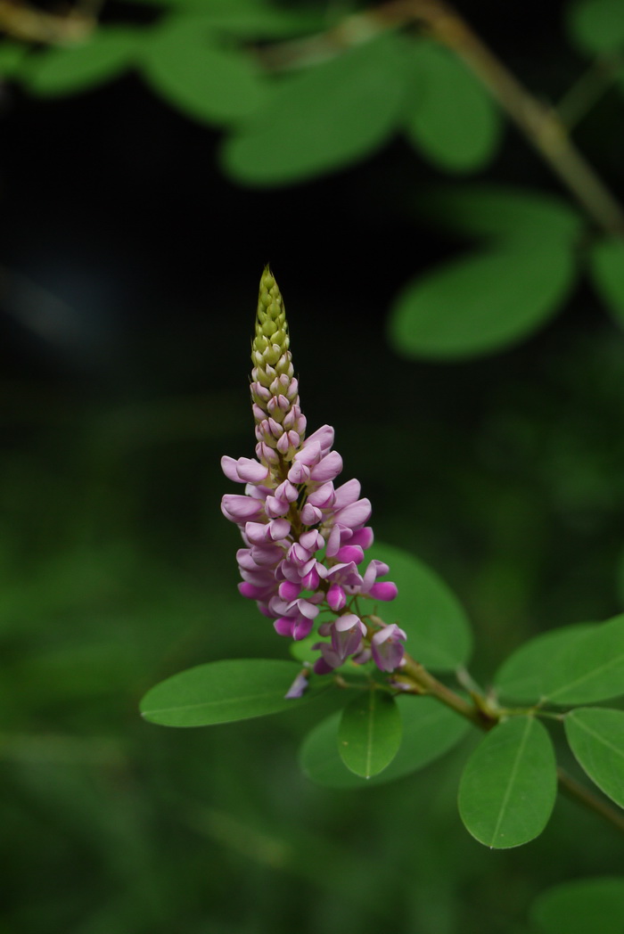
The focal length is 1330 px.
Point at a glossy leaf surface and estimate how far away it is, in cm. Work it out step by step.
Location: (225, 692)
Endpoints: (141, 705), (328, 681)
Span in the image = sqrt((328 - 141)^2 + (705 - 681)^2) = 189 px
Real span: about 3.2 cm
Distance from the camera = focal length * real span / span in the image = 1330 * 3.2 / 189 = 22.5 cm
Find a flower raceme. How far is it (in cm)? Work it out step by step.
Location: (304, 518)
Endpoints: (262, 274), (341, 663)
Span in the image = sqrt((341 - 262)^2 + (663 - 274)^2) = 397 px
Real span: about 6.3 cm
Distance from the camera = focal length * real span / span in the image = 1330 * 6.3 / 397 = 21.1 cm
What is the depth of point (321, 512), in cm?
21.3
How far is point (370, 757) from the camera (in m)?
0.215
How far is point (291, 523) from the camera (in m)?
0.214
